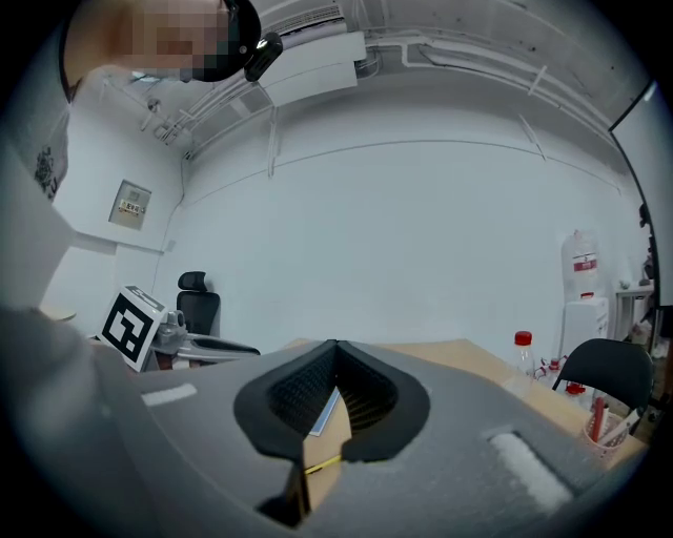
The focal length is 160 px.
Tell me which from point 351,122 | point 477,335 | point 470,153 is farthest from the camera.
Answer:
point 351,122

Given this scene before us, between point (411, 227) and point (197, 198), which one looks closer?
point (411, 227)

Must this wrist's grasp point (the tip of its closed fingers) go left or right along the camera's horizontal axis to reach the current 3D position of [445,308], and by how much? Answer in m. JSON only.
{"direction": "right", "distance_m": 0.582}

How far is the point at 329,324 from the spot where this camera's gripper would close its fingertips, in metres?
0.844

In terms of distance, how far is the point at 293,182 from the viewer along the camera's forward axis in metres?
1.106

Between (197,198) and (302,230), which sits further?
(197,198)

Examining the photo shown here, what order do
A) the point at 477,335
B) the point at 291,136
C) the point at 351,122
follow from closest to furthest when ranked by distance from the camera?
the point at 477,335
the point at 351,122
the point at 291,136

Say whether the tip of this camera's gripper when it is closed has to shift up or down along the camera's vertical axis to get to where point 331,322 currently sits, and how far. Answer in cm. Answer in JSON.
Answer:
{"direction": "down", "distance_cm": 27.1}

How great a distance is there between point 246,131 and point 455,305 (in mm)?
2589

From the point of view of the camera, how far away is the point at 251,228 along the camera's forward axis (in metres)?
1.152

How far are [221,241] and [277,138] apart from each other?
3.693 feet

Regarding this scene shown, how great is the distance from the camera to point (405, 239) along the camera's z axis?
0.853 meters

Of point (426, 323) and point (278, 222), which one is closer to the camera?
point (426, 323)

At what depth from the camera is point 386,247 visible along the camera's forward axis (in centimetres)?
87.5

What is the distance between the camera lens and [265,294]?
1040 mm

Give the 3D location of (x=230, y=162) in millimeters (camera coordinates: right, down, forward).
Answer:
(-1191, -1161, 1387)

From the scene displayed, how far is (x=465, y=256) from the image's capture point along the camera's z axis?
75.2 centimetres

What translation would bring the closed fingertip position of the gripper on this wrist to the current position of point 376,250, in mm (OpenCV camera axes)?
(228, -144, 780)

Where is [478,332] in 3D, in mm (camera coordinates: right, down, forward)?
(777, 364, 672)

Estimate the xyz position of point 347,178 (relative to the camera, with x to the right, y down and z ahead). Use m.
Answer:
(0.064, -0.599, 0.995)

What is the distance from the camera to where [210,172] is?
4.868 feet

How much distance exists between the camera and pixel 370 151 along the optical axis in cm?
98.1

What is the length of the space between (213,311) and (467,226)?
1921 millimetres

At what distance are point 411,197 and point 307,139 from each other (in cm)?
102.1

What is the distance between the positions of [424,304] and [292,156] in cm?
146.0

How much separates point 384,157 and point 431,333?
1149mm

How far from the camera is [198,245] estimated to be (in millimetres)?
1348
